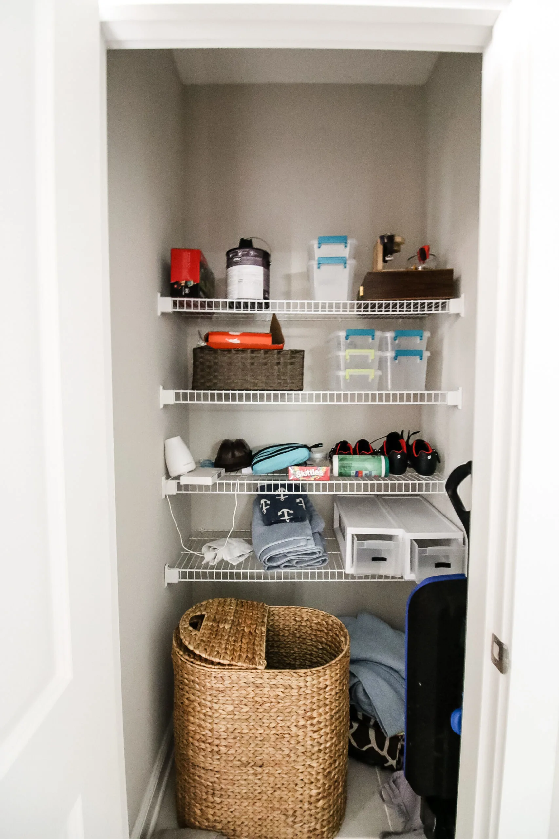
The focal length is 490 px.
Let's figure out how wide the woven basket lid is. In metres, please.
about 0.29 m
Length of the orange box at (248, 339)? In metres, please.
about 0.28 m
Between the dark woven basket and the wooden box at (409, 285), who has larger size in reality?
the dark woven basket
